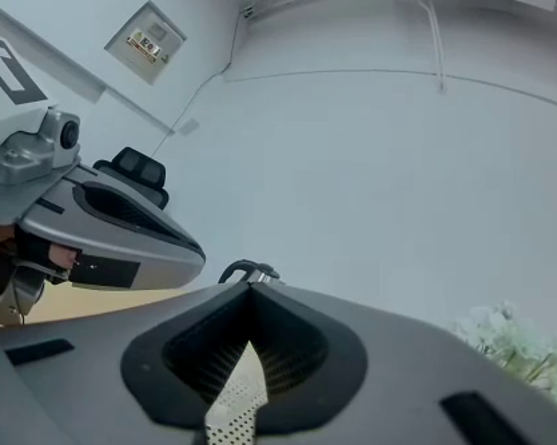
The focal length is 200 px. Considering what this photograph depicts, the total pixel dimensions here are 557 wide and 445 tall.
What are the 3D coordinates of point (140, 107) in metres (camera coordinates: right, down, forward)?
(-0.998, -0.825, 1.107)

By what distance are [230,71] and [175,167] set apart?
0.990m

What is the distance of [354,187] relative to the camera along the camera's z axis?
828 millimetres

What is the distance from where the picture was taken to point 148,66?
100.2 centimetres

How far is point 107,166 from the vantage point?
0.872 metres

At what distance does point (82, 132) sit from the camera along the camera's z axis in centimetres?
87.2

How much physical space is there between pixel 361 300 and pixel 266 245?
17.92 inches

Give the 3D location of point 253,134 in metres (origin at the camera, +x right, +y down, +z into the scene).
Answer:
(-0.145, -0.532, 1.134)

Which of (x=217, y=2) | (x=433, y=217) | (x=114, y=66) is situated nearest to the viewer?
(x=433, y=217)

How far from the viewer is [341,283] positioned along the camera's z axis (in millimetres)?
774

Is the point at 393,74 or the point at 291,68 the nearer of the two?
the point at 393,74

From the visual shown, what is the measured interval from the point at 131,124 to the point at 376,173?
1593mm

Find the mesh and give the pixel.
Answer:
(233,417)

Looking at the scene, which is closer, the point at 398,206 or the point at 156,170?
the point at 398,206

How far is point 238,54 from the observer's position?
1447mm

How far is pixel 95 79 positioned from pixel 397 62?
186.2 centimetres

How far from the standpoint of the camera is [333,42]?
1.019 m

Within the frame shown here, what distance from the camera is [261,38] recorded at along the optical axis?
135.7 centimetres
